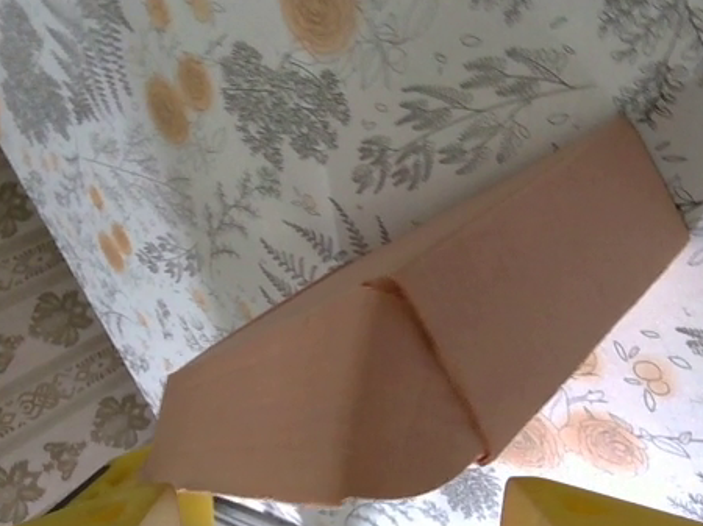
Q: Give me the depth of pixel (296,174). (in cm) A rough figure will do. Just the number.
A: 29
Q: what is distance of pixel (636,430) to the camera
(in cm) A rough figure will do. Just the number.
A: 22
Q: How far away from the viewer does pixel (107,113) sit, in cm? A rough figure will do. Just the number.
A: 40
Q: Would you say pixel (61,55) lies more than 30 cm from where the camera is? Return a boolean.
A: True
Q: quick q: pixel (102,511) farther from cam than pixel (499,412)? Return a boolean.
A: False
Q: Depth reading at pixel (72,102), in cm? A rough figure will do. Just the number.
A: 43
